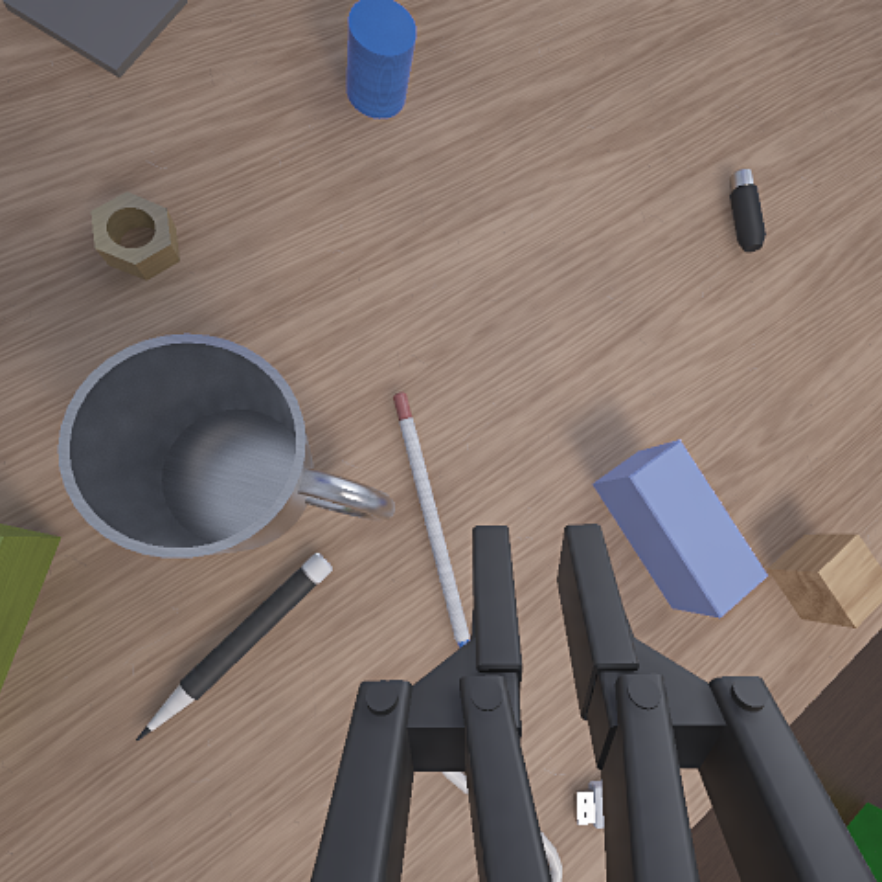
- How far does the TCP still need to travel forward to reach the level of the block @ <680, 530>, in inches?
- The block @ <680, 530>: 4.3 inches.
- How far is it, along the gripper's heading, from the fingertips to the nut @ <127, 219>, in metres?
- 0.202 metres more.
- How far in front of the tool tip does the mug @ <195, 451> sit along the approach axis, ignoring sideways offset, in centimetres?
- I'd say 12.7 centimetres.
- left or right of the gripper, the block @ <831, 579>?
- Right.
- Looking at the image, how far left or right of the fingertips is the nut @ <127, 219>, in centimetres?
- 17.5 centimetres to the left, approximately.
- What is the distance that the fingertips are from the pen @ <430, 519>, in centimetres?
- My estimate: 16.7 centimetres.
